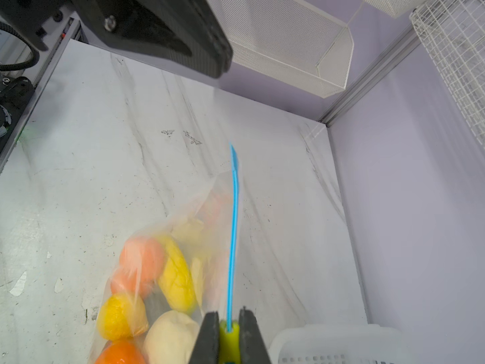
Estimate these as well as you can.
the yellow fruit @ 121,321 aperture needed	6.0 cm
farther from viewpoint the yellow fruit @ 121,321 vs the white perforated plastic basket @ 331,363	the white perforated plastic basket
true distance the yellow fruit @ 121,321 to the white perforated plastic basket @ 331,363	37.7 cm
